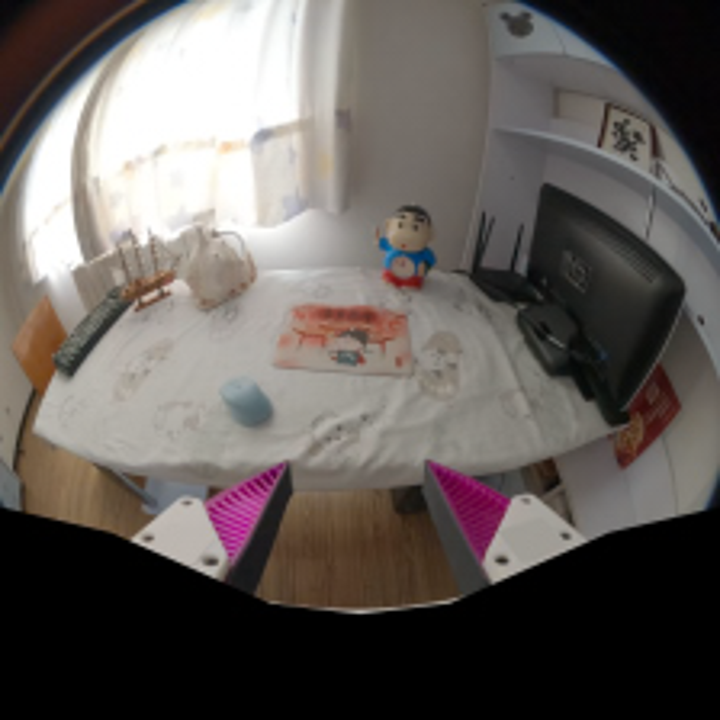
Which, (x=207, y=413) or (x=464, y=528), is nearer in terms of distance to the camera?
(x=464, y=528)

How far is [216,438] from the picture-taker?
1.259 ft

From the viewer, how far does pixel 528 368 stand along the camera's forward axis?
0.547 meters

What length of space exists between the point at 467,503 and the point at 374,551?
1090mm

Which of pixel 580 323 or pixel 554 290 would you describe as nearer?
pixel 580 323

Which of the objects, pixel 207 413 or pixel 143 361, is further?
pixel 143 361

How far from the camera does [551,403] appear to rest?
478mm

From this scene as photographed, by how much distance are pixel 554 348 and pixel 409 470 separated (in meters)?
0.418

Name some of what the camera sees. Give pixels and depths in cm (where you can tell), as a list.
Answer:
- white cloth-covered table [194,413]: 41.0 cm
- red-printed flat booklet [345,335]: 57.4 cm
- small grey-blue mouse [249,406]: 40.0 cm
- blue-and-red cartoon figurine [406,245]: 62.0 cm
- black flat monitor [605,284]

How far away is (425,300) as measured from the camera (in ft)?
2.271

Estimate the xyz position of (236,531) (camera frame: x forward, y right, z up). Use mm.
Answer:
(80, -45, -63)

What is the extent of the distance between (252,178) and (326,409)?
2.288 feet

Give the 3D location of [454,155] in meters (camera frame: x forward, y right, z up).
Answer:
(0.717, 0.316, 0.680)

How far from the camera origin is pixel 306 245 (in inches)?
37.36

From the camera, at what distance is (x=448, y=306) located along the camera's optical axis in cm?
68.1

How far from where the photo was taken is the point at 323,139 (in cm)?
63.7

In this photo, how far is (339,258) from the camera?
0.994m

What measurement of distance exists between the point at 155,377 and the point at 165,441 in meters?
0.160
